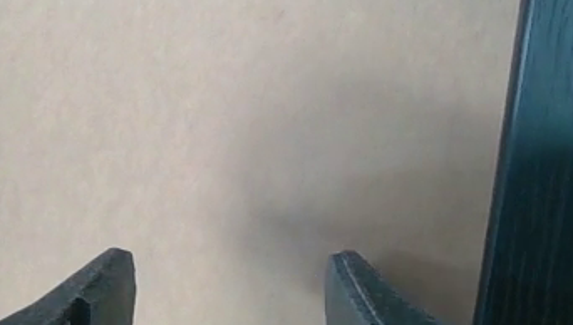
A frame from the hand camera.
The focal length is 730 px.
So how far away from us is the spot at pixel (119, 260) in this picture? 0.138m
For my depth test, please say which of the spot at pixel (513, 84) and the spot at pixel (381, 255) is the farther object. the spot at pixel (381, 255)
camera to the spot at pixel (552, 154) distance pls 0.144m
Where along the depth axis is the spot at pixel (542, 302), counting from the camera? 0.149m
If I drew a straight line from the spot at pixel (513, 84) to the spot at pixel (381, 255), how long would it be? 0.049m
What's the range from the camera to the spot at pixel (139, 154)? 0.209m
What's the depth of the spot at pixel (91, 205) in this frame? 0.227m
